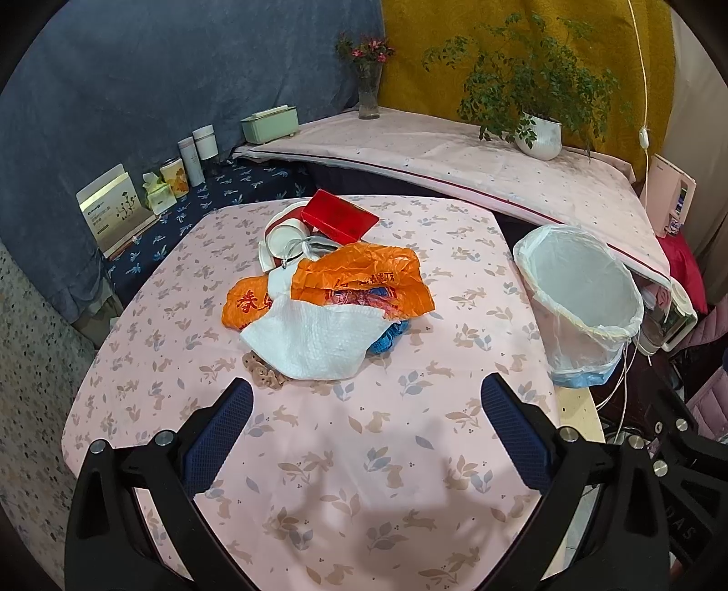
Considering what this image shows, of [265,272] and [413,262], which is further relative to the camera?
[265,272]

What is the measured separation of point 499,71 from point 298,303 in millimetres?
1030

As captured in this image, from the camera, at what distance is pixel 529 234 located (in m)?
0.409

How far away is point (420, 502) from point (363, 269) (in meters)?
0.233

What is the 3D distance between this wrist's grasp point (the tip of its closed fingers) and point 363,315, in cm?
14.4

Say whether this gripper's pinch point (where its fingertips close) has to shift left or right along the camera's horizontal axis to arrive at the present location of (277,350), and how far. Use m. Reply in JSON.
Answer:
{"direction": "left", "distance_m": 0.091}

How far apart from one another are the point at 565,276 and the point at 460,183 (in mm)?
293

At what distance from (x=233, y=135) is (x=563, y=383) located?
125.7cm

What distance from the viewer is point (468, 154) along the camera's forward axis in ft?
2.164

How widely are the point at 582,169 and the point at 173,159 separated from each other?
4.622 ft

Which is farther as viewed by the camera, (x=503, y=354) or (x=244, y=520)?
(x=503, y=354)

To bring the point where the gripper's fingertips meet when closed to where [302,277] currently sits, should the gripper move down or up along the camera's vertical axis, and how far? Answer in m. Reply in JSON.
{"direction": "up", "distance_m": 0.052}

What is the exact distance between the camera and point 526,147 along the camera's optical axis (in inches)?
26.57

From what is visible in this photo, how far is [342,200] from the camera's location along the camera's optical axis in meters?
0.331

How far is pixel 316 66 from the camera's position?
920mm

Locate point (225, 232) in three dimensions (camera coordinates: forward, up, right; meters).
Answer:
(0.533, 0.134, -0.297)

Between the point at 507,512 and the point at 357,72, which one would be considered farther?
the point at 357,72

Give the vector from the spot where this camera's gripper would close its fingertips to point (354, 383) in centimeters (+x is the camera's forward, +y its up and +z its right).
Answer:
(14.7, -5.6, -1.1)

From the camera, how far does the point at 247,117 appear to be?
88.4cm

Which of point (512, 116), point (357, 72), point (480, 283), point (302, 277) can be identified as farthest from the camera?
point (357, 72)

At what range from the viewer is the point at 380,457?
0.722ft

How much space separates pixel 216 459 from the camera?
0.071m

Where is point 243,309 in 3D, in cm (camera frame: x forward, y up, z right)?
(33.5, -1.9, -15.6)

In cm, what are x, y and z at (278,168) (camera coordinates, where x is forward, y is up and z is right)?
(84.3, 42.5, -29.0)

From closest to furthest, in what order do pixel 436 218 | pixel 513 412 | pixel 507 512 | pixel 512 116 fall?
pixel 513 412 → pixel 507 512 → pixel 436 218 → pixel 512 116

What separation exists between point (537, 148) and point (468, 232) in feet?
1.713

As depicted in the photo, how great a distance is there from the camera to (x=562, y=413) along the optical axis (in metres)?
0.431
